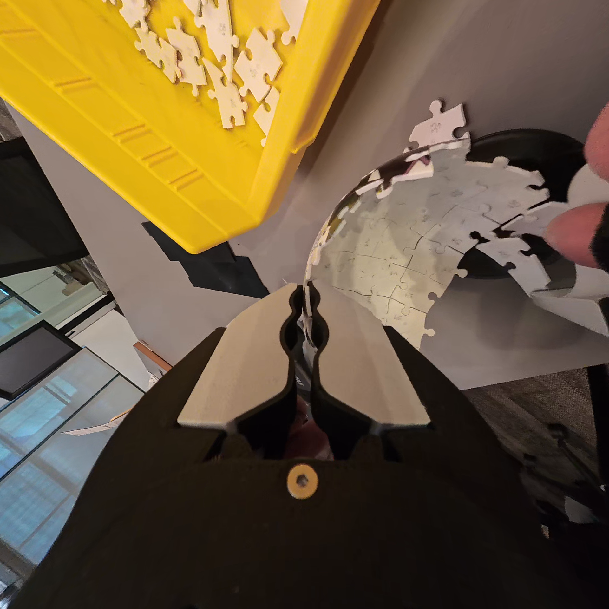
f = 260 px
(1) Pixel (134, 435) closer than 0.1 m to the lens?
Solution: yes
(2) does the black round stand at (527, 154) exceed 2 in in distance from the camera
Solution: yes
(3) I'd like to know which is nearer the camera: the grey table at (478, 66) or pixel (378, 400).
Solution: Pixel (378, 400) sits closer.
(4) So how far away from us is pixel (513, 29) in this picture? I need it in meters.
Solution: Approximately 0.107 m.
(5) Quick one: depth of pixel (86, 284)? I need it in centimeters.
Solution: Depth: 426.4 cm.
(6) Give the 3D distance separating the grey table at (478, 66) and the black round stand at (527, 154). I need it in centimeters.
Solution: Looks like 4.7 cm.
